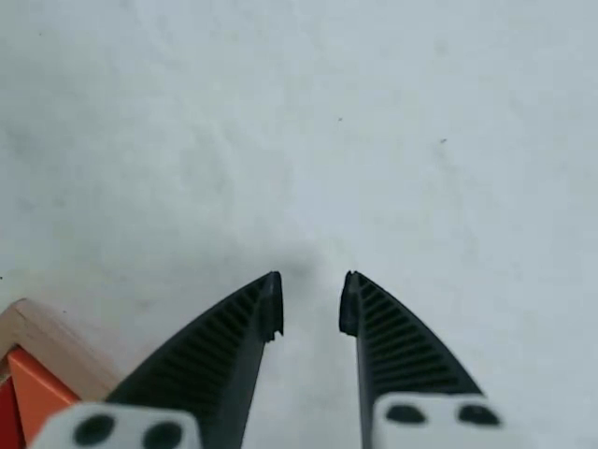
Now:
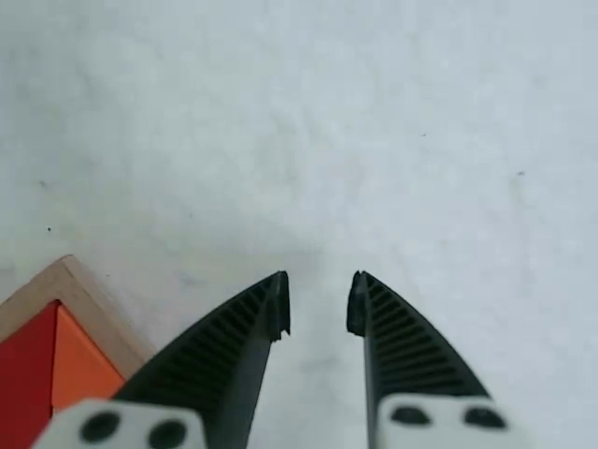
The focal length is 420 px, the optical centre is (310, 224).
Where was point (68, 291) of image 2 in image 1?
[25, 334]
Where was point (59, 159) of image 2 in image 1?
out of view
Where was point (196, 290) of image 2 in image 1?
[149, 312]
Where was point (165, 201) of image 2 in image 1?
[102, 231]
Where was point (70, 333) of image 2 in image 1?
[36, 373]
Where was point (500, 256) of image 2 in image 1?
[439, 227]
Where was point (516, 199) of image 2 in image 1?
[443, 168]
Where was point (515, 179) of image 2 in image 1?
[438, 148]
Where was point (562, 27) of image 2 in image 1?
out of view
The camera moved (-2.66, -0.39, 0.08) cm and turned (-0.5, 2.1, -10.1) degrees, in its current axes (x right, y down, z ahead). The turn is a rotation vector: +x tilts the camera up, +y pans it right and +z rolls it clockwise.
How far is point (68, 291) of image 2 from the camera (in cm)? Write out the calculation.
In image 1: (25, 334)
Lens distortion: small
Corrected for the turn = (25, 334) rotated by (0.5, -2.1, 10.1) degrees = (-13, 279)
Shift in x = -13 - 68 = -81 px
Pixels from centre = -13 - 310 = -323 px
Depth = (focal length * move right - pixels from centre * move ahead) / shift = (420 * (-2.66) - (-323) * 0.08) / (-81) = (-1117.2 - (-25.84)) / (-81) = -1091.36 / (-81) = 13.5 cm
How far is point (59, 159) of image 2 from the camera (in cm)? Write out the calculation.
In image 1: out of view, so can't triangulate
Estimated depth ≈ 13.5 cm
